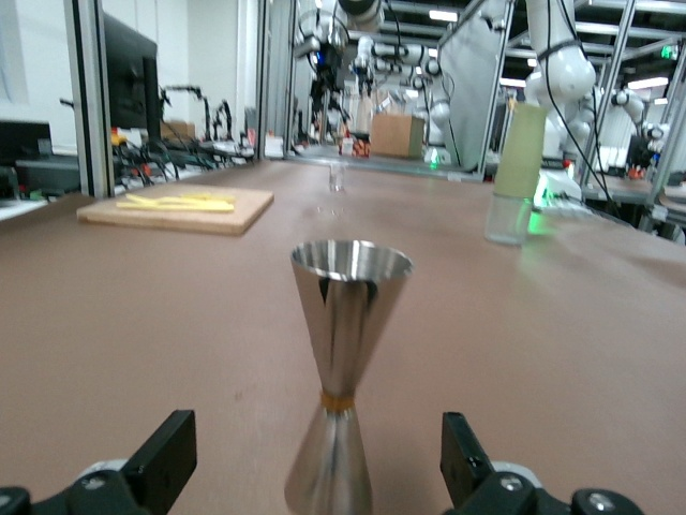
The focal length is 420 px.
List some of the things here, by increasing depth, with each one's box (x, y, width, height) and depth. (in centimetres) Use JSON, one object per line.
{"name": "silver metal jigger", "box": [285, 240, 128, 275], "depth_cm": 14.9}
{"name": "green cylinder", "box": [494, 103, 53, 95], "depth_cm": 68.4}
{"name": "clear glass cup", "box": [484, 194, 49, 52], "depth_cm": 71.0}
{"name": "wooden cutting board", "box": [77, 183, 196, 52], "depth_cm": 75.4}
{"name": "black computer monitor", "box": [0, 120, 51, 46], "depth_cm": 75.6}
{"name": "black computer monitor", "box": [104, 14, 57, 125], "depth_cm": 133.4}

